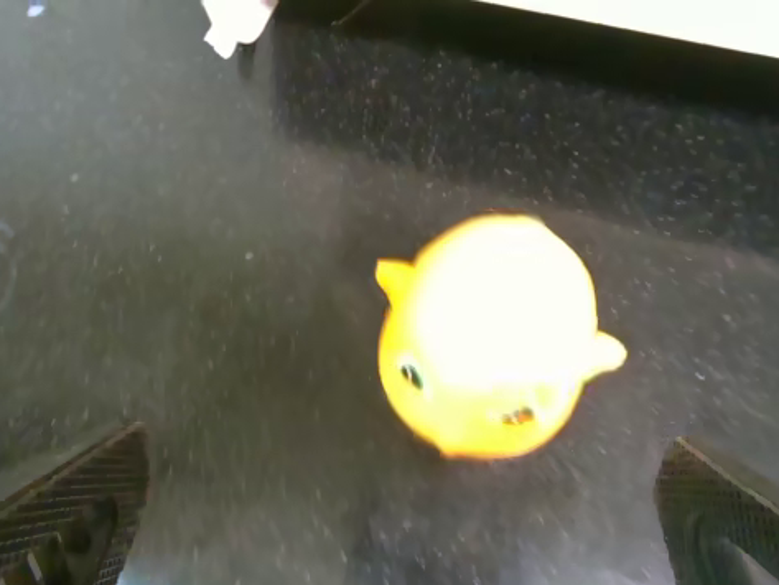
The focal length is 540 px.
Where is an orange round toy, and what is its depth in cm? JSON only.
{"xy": [494, 345], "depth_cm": 13.5}
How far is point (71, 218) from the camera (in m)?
0.332
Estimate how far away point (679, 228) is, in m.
0.285
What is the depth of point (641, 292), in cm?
27.4
